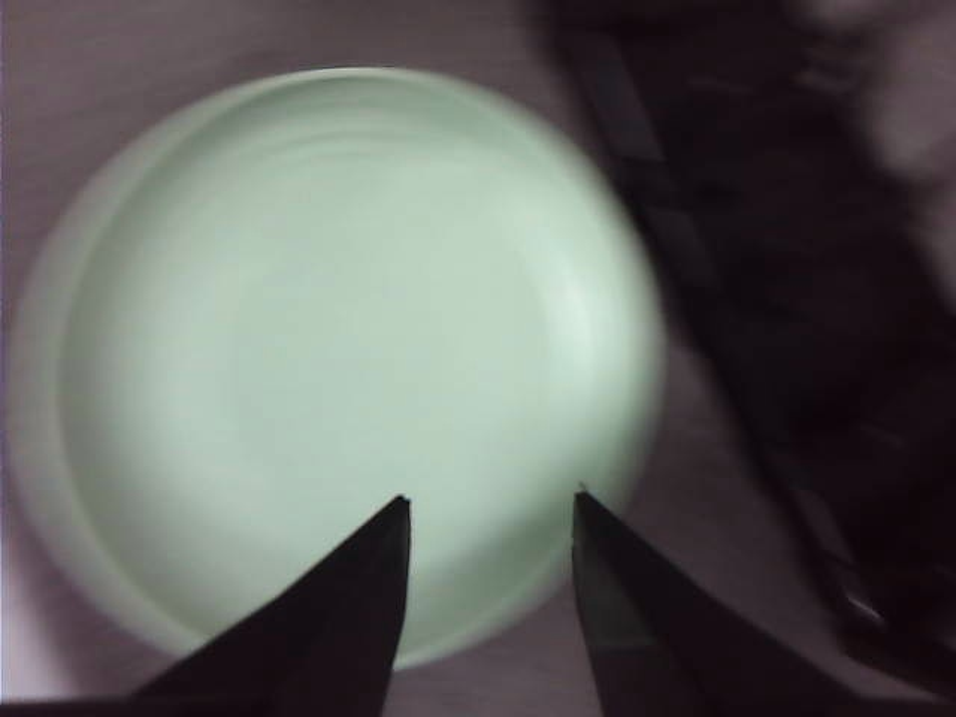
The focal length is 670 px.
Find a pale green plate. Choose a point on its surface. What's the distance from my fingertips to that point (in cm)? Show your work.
Where the fingertips would meet: at (495, 518), depth ≈ 12.3 cm
Pale green plate: at (347, 290), depth ≈ 25.9 cm
Ahead = object depth - fingertip depth = 25.9 - 12.3 = 13.6 cm
Right of the fingertips ≈ -5.6 cm
Down from the fingertips ≈ -5.5 cm
Distance = √(ahead² + right² + down²) = √(13.6² + (-5.6)² + (-5.5)²) = 15.7 cm
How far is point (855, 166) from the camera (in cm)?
29.2
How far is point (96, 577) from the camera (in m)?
0.239
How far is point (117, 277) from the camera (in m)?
0.234
